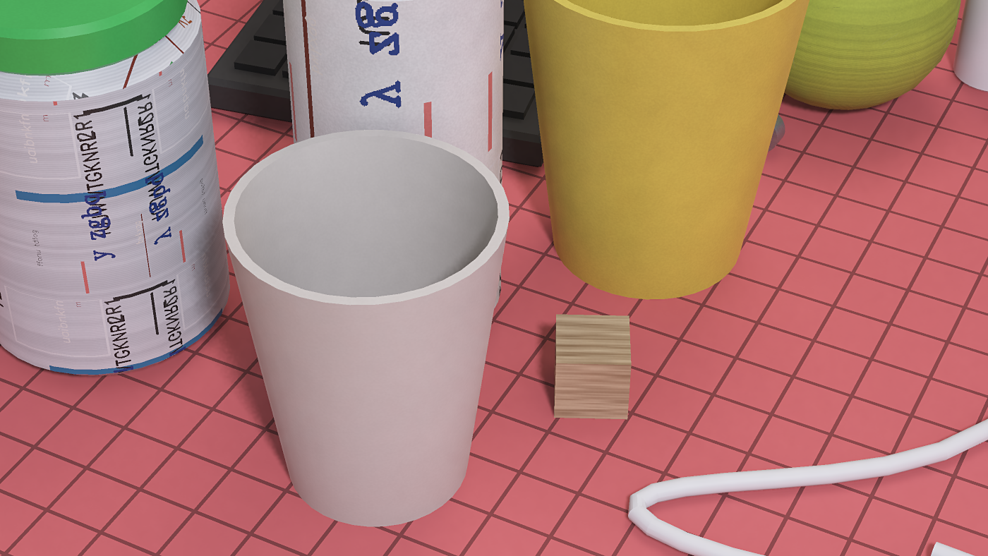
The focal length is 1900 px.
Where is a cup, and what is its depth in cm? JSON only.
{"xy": [378, 359], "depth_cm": 49.3}
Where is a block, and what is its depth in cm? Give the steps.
Location: (592, 366)
Edge pixels: (591, 417), (593, 315)
Size in the image = √((593 − 591)² + (417 − 315)²) = 102 px
True size ≈ 3.1 cm
Depth = focal length × true size / size in the image = 1900 × 3.1 / 102 = 57.7 cm
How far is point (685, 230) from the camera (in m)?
0.602
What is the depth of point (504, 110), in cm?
67.8
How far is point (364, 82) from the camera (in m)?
0.532
